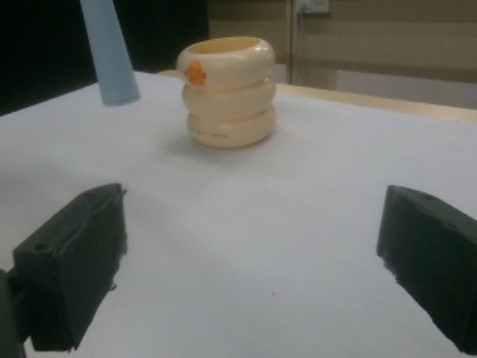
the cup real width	10 cm
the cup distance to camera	32 cm
